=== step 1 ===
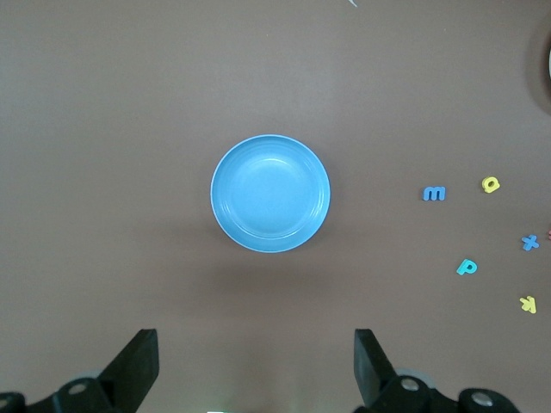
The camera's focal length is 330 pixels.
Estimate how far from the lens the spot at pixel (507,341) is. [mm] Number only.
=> 635
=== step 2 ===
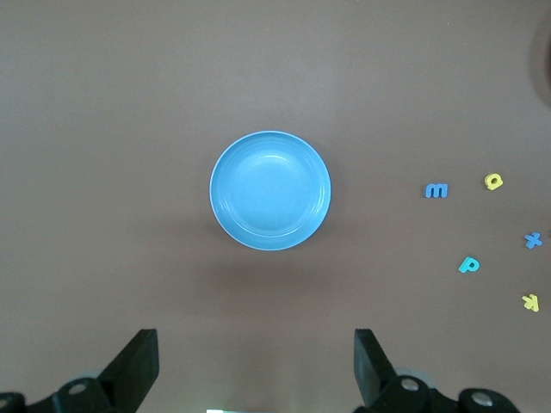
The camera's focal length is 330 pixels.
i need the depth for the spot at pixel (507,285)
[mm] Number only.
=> 609
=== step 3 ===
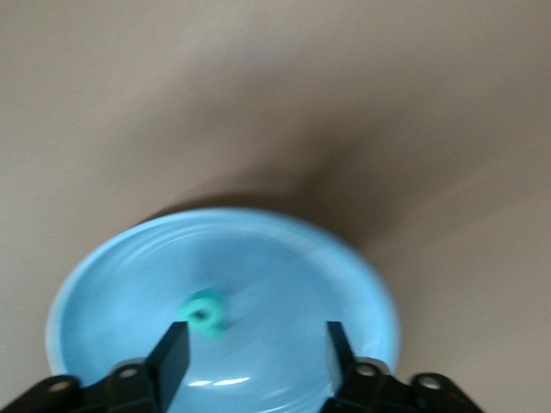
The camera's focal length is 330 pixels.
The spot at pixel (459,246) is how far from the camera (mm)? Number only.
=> 198
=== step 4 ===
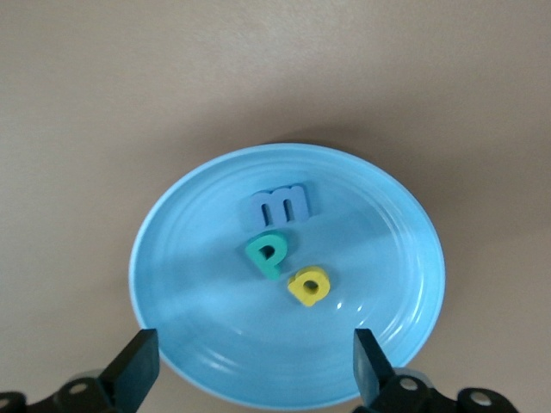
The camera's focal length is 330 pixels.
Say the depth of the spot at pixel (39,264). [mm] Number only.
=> 230
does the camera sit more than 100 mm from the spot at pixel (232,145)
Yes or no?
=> Yes
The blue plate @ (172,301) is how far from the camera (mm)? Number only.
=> 224
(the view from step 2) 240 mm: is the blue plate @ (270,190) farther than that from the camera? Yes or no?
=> Yes
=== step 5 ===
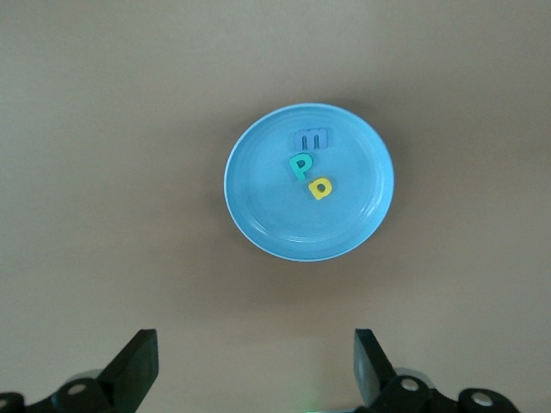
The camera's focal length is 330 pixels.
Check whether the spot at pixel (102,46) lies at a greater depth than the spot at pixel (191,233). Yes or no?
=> No
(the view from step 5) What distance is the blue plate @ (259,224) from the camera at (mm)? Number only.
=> 420
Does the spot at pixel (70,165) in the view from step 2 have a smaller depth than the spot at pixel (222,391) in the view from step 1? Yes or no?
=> Yes
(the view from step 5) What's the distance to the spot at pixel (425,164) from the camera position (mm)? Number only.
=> 396
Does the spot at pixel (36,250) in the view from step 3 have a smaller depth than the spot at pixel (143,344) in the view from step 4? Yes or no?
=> No
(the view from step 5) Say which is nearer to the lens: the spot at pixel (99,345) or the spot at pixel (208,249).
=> spot at pixel (208,249)
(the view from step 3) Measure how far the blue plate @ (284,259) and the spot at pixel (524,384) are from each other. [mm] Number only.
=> 215
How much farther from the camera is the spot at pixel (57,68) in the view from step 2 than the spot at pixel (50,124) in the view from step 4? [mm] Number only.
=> 325
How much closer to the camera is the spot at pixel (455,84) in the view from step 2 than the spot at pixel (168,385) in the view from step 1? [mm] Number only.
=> 98
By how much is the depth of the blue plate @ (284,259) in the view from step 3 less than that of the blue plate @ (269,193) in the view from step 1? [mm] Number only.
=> 382
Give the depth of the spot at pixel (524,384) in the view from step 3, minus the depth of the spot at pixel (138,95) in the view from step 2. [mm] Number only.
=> -287
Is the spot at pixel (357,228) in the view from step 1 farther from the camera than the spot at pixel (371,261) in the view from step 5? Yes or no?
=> Yes
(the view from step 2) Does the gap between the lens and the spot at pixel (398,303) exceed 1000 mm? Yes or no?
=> No
